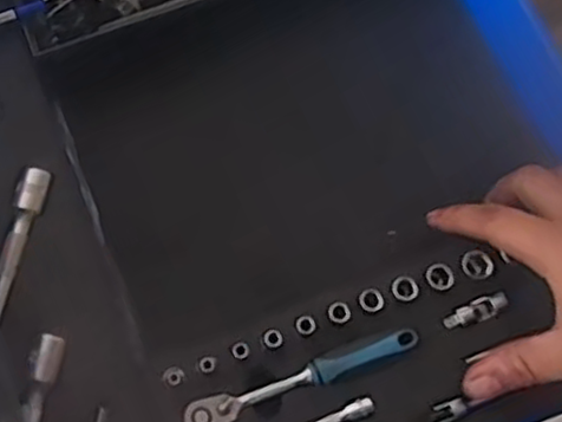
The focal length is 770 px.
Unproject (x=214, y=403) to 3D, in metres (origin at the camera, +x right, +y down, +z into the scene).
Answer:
(-0.037, 0.102, 0.420)

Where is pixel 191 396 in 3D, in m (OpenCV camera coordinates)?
(-0.049, 0.099, 0.418)

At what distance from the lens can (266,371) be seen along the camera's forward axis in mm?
429

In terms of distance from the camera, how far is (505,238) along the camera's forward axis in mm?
434

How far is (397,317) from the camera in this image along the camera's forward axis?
441 mm

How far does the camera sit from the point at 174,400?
0.42 m

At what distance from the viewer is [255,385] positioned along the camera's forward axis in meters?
0.43

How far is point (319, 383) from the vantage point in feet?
1.41

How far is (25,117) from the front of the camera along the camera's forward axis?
454 millimetres

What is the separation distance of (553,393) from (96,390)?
0.23 m

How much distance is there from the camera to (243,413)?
0.42 meters

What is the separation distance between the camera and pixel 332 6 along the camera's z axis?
19.79 inches

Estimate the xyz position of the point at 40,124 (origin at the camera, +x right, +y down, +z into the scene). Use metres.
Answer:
(-0.148, -0.053, 0.458)
